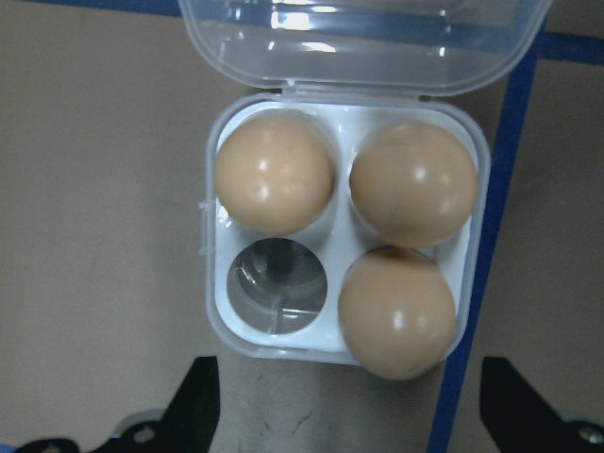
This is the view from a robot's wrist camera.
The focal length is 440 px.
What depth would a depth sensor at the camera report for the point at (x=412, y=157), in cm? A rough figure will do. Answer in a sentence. The depth of the point at (x=412, y=157) is 14 centimeters.
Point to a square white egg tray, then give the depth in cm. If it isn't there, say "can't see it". (x=342, y=113), 16 centimeters
